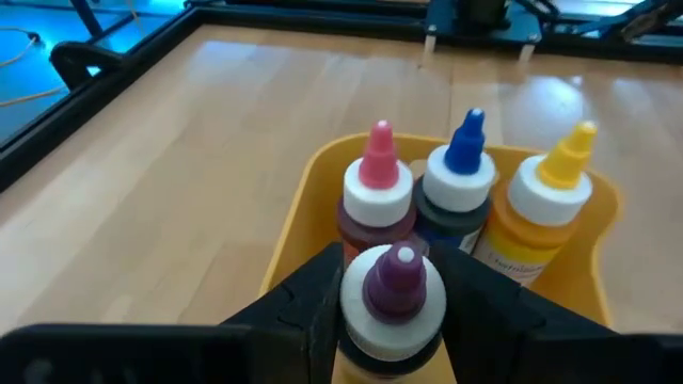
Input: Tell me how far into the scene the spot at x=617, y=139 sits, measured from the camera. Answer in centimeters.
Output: 29.4 cm
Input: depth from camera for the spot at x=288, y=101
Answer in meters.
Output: 0.341 m
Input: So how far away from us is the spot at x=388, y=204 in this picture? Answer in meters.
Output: 0.124 m
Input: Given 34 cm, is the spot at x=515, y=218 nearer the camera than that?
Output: Yes
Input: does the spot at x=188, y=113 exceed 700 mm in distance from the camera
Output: No
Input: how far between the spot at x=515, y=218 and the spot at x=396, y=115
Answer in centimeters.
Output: 20.3 cm
